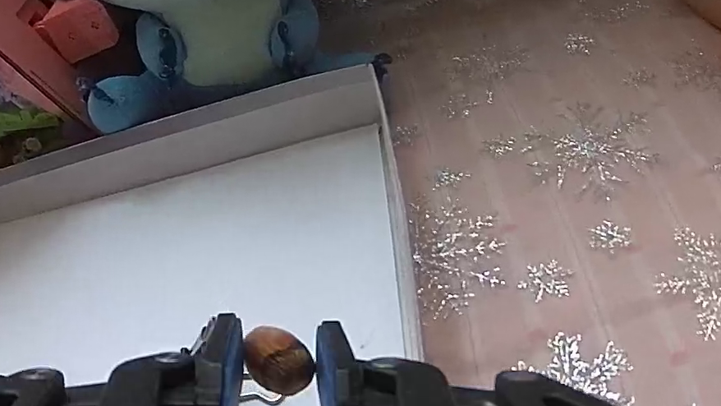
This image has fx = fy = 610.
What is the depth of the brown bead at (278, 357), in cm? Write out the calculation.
Physical size ≈ 1.3 cm
Endpoints: (259, 384), (294, 337)
Apparent size = √((294 − 259)² + (384 − 337)²) = 59 px
Distance from the camera = focal length × physical size / apparent size = 610 × 1.3 / 59 = 13.4 cm
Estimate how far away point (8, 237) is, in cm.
32.7
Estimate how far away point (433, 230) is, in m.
0.231
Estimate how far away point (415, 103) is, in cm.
29.2
